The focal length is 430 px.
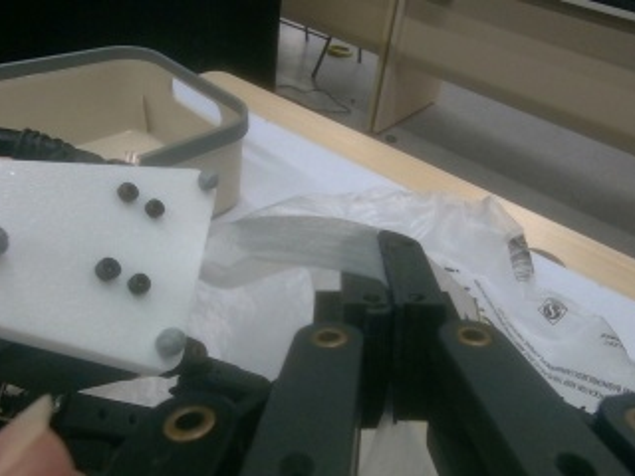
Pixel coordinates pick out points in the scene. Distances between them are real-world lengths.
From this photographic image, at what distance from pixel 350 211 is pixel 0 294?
256mm

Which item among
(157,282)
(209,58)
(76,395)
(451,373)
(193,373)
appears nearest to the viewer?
(451,373)

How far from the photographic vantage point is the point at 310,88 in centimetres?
224.5

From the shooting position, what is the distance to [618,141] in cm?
135.8

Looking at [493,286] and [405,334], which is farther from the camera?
[493,286]

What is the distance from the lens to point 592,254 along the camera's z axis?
427mm

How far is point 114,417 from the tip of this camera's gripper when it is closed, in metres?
0.097

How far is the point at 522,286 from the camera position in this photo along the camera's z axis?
30.6cm

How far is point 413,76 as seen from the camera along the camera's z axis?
6.293ft

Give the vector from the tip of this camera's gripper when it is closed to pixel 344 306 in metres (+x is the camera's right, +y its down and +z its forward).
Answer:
(-0.009, 0.006, -0.030)

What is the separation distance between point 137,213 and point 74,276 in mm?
20

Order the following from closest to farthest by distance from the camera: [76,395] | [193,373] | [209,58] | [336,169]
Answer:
[76,395], [193,373], [336,169], [209,58]

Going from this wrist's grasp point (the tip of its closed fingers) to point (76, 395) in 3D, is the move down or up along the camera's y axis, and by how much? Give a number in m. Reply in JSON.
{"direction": "down", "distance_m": 0.041}

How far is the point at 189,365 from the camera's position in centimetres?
17.9

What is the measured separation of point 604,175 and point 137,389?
2203 mm

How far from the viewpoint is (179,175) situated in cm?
11.4

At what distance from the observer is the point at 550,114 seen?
1.449m

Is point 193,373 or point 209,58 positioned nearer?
point 193,373

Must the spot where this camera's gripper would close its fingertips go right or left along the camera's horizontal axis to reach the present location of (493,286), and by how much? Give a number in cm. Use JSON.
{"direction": "right", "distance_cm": 11.8}

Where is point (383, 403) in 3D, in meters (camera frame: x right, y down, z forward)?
(0.013, 0.031, 0.081)

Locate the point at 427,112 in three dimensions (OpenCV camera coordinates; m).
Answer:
(0.563, -0.643, 2.173)

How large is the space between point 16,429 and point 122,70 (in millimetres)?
424

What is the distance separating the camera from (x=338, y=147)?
541 millimetres

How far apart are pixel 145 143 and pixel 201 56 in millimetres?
741

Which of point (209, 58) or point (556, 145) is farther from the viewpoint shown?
point (556, 145)

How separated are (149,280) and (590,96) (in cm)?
161.5

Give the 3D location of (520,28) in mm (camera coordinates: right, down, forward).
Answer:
(661, -681, 1362)
